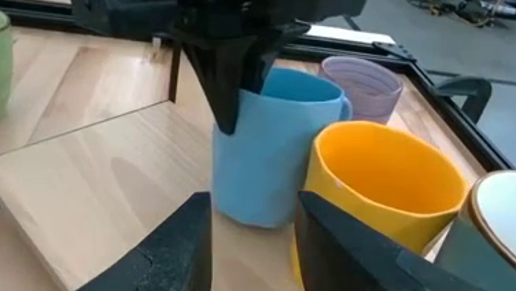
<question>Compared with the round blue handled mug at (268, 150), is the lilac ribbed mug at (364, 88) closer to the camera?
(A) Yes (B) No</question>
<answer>(B) No</answer>
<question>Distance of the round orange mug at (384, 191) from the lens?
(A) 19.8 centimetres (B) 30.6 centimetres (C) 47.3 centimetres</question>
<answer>(B) 30.6 centimetres</answer>
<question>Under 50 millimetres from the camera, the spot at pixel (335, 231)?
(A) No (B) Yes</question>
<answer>(A) No</answer>
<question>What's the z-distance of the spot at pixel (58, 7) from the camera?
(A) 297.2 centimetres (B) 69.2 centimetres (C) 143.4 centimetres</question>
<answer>(B) 69.2 centimetres</answer>
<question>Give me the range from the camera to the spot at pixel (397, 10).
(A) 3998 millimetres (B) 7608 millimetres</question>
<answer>(A) 3998 millimetres</answer>
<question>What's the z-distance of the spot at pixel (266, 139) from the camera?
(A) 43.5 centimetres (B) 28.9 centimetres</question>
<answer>(B) 28.9 centimetres</answer>
